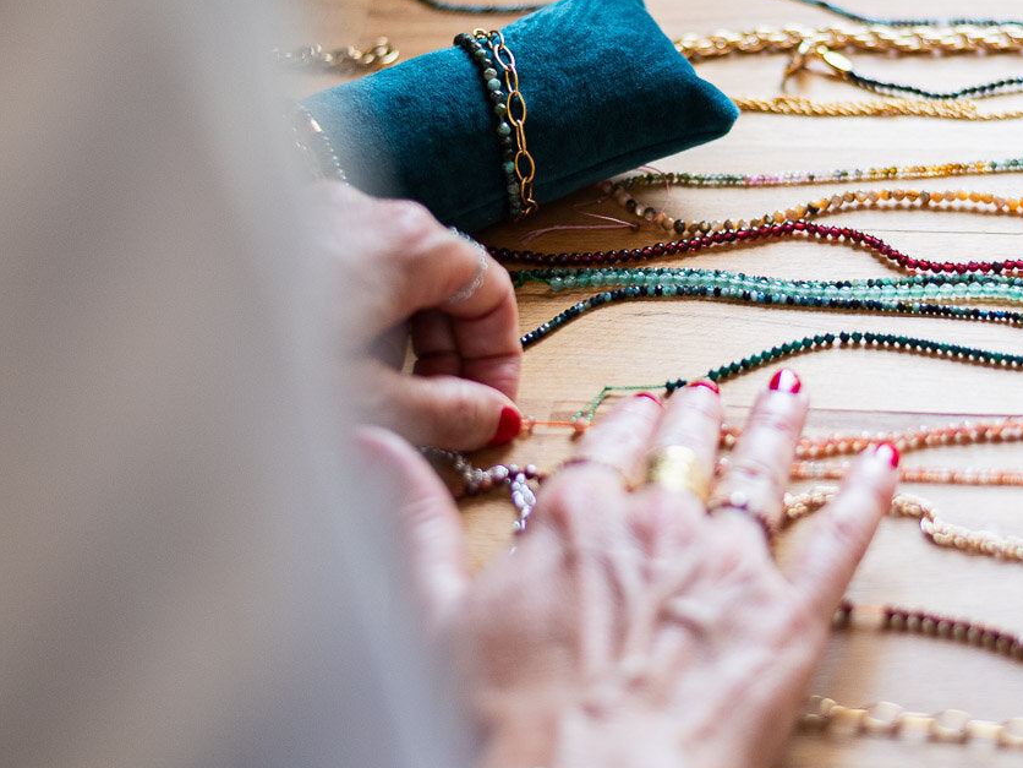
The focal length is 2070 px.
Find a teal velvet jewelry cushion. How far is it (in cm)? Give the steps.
Pixel: (563, 88)
Edge pixels: (337, 152), (706, 81)
Size in the image = sqrt((706 - 337)^2 + (152 - 81)^2) = 376 px
Real size ≈ 12.8 cm
Distance from the camera = focal length * real size / size in the image = 2070 * 12.8 / 376 = 70.5 cm
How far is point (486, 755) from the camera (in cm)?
54.7
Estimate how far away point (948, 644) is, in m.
0.613
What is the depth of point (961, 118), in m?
0.765
